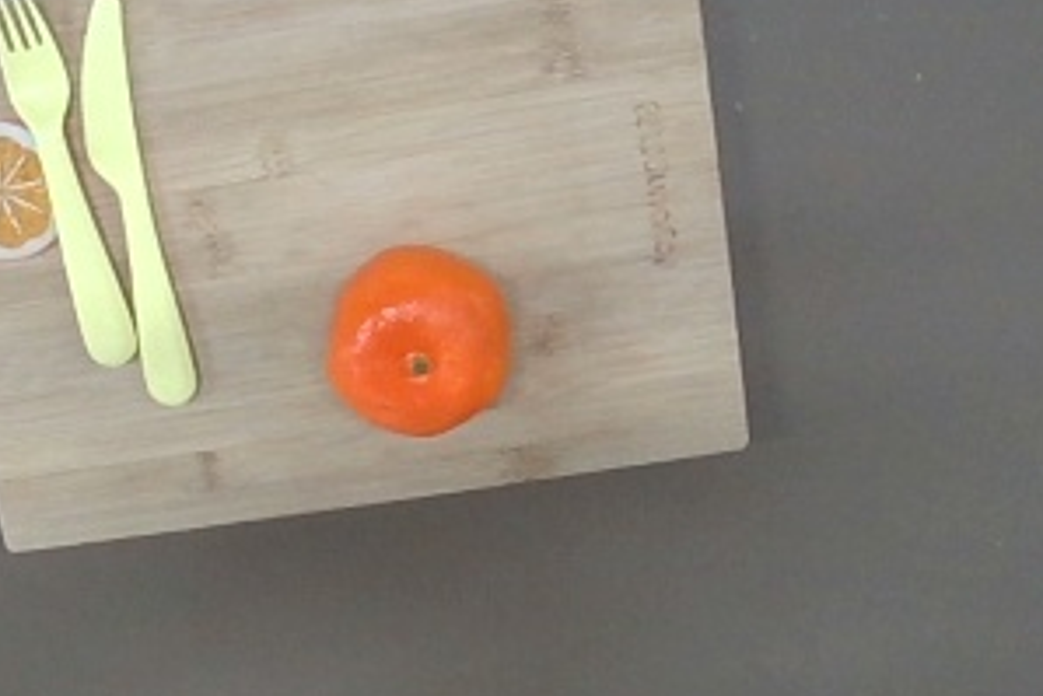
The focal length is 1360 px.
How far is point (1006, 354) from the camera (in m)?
0.574
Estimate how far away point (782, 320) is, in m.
0.574
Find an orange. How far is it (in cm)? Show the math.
Pixel: (421, 327)
Endpoints: (418, 246), (418, 435)
Size in the image = 435 - 246 = 189 px
Actual size ≈ 7.4 cm
Depth = focal length * actual size / size in the image = 1360 * 7.4 / 189 = 53.2 cm
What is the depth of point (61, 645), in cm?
61.7
